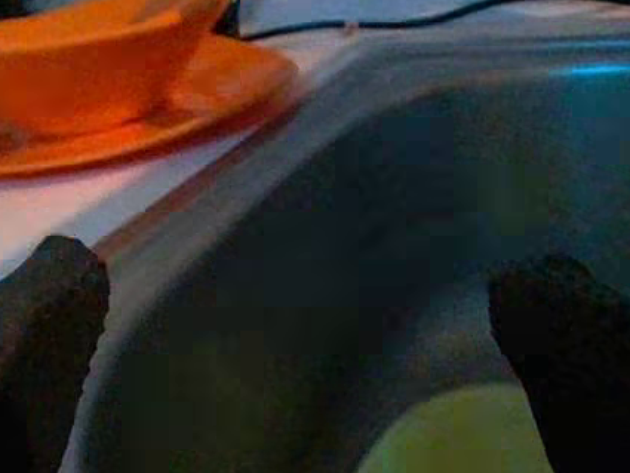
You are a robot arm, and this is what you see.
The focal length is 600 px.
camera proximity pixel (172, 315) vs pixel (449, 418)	Pixel (172, 315)
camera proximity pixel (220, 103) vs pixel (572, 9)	Pixel (220, 103)
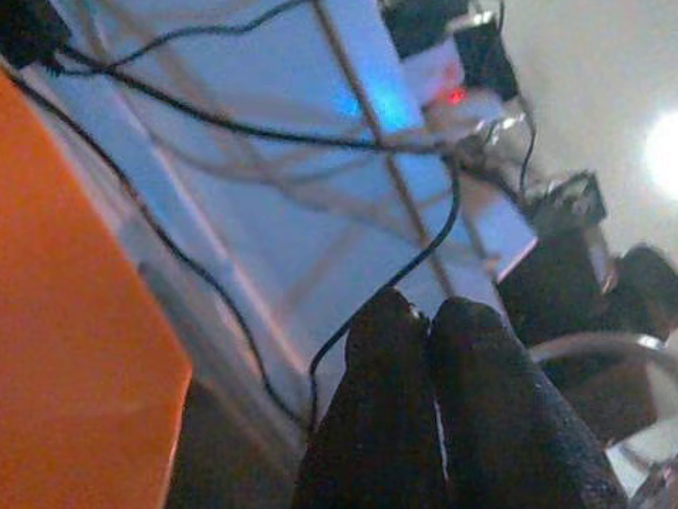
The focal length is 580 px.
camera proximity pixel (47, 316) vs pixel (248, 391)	Pixel (47, 316)
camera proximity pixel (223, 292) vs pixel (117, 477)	Pixel (117, 477)
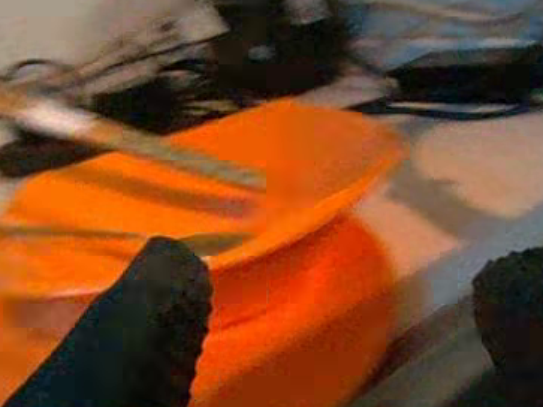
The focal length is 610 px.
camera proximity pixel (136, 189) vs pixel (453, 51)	Pixel (136, 189)
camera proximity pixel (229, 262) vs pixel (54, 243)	Pixel (229, 262)
